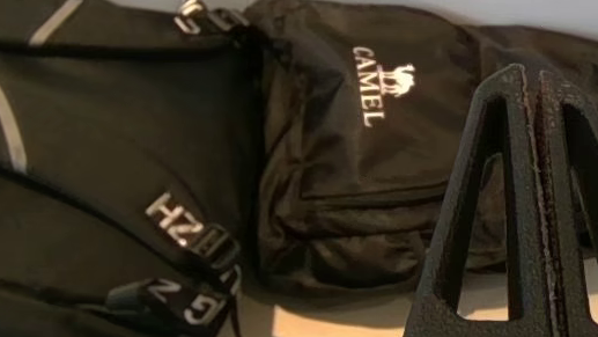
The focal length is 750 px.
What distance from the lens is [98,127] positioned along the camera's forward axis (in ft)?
1.909

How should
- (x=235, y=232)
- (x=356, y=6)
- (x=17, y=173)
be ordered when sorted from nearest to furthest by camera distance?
(x=17, y=173), (x=235, y=232), (x=356, y=6)

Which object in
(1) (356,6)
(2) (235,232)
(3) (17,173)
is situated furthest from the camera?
(1) (356,6)

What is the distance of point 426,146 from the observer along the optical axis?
25.30 inches

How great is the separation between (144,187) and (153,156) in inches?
1.09

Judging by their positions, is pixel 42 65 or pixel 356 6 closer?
pixel 42 65

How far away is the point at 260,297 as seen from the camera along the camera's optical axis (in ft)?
2.290

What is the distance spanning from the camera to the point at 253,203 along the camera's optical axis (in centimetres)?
68.7

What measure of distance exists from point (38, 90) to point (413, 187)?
0.289 meters

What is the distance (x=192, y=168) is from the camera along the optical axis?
603 mm

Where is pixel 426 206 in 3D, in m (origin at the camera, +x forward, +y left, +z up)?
(0.620, -0.105, -0.032)

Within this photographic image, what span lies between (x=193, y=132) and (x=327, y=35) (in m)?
0.163

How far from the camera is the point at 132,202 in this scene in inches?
21.97

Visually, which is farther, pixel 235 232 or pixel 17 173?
pixel 235 232

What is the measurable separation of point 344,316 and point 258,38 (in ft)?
0.907

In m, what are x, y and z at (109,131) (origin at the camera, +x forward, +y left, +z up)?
(0.582, 0.132, 0.028)

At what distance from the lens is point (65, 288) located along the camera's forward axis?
21.43 inches

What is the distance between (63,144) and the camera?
56.2 cm

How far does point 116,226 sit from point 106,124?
8.0 centimetres

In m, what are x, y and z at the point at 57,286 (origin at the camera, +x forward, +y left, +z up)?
(0.544, 0.153, -0.076)

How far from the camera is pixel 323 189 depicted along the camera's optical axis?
0.654 metres

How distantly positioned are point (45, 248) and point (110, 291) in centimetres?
5.1
